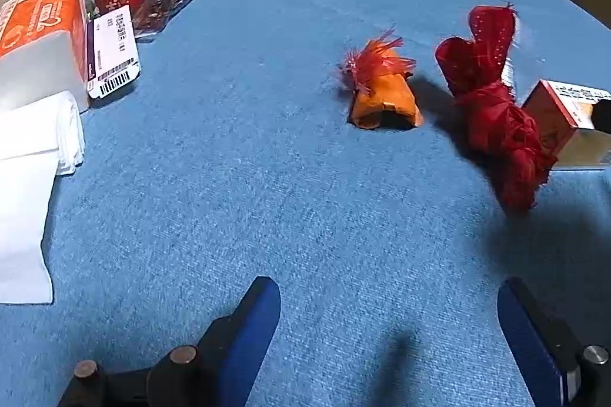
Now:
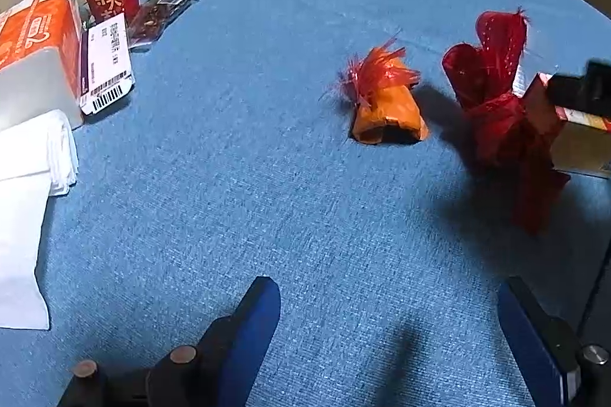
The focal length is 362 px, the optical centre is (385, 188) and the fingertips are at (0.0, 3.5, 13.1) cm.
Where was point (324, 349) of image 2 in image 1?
[326, 316]
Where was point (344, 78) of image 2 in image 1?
[342, 68]
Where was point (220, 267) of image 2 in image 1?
[225, 240]
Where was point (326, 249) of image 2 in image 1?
[327, 223]
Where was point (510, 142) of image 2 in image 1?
[500, 129]
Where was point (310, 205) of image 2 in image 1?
[311, 183]
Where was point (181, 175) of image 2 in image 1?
[187, 155]
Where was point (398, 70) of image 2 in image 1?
[394, 60]
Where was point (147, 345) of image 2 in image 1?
[152, 316]
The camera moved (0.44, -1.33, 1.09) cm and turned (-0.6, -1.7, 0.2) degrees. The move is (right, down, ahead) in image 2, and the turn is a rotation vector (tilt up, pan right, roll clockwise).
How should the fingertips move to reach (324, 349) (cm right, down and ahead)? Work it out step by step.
Same point in image 1: (326, 316)
Lens distortion: too large to triangulate
Depth by eye ~ 14.2 cm
Right of the camera ~ -2.6 cm
Down from the camera ~ 6.9 cm
Offset = (right, down, depth) - fingertips = (-2.6, 6.9, 14.2) - (0.0, 3.5, 13.1) = (-2.6, 3.4, 1.1) cm
Between the fingers? no
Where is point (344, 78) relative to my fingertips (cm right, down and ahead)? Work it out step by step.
Same point in image 1: (342, 68)
Lens distortion: too large to triangulate
Depth by eye ~ 24.6 cm
Right of the camera ~ -2.9 cm
Down from the camera ~ -7.8 cm
Offset = (right, down, depth) - fingertips = (-2.9, -7.8, 24.6) - (0.0, 3.5, 13.1) = (-2.9, -11.3, 11.5) cm
Between the fingers? no
